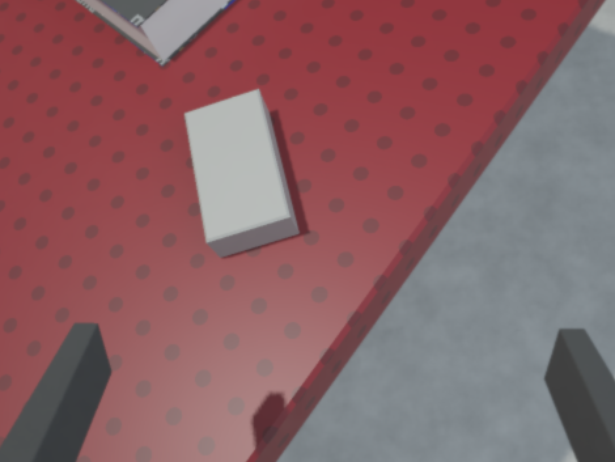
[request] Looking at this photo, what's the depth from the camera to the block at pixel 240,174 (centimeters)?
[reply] 22.7 cm
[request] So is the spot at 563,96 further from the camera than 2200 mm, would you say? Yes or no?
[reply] no
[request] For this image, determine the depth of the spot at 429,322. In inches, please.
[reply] 41.9 in
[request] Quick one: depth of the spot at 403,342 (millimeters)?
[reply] 1060 mm
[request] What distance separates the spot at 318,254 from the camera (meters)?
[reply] 0.226 m
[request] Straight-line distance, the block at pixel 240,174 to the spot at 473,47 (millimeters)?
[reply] 113 mm
